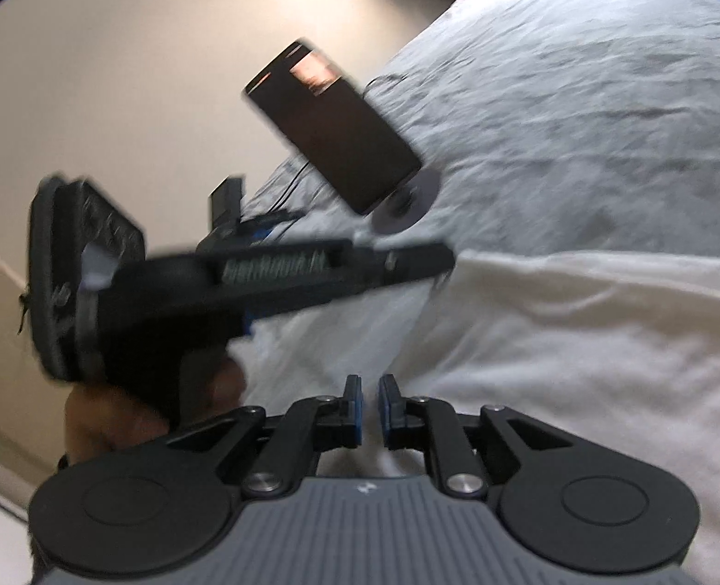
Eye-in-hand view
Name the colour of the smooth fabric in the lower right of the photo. White
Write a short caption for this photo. Hand-held black gripper beside white fabric
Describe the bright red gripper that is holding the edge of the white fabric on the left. The gripper at the fabric's edge on the left is black, not bright red.
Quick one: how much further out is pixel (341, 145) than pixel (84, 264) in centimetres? 16.4 cm
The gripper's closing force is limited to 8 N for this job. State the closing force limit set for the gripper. The gripper's closing force is limited to 8 N.
